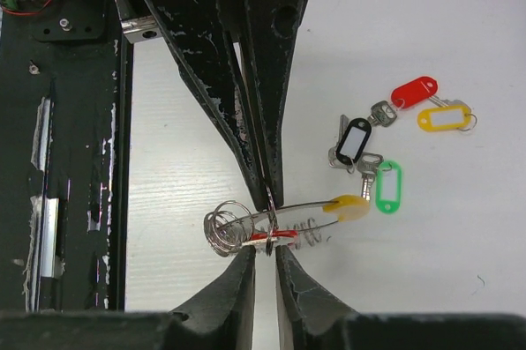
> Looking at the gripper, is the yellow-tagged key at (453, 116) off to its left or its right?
To center on the yellow-tagged key at (453, 116), the arm must translate right.
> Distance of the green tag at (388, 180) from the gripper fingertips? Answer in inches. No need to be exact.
The straight-line distance between the gripper tips and the green tag at (388, 180) is 8 in.
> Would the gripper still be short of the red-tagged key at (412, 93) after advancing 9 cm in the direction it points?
yes
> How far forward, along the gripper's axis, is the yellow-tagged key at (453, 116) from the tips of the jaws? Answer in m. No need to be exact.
Only counting the approach direction, the yellow-tagged key at (453, 116) is forward of the fingertip plane by 0.19 m.
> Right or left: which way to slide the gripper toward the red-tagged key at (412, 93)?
From the hand's current position, the red-tagged key at (412, 93) is to the right.
